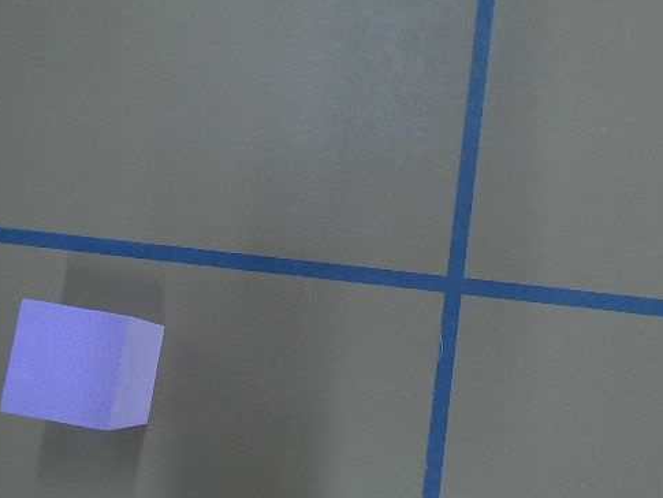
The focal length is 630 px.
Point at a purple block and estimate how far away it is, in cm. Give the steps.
Location: (84, 364)
Endpoints: (11, 354), (153, 380)
Size in pixels = √((153 - 11)² + (380 - 354)²) = 144 px
True size ≈ 8.0 cm
Distance from the camera = focal length · true size / size in pixels = 630 · 8.0 / 144 = 35.0 cm
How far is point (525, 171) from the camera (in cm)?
38.2
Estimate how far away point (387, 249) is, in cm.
38.4
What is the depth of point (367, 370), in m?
0.379
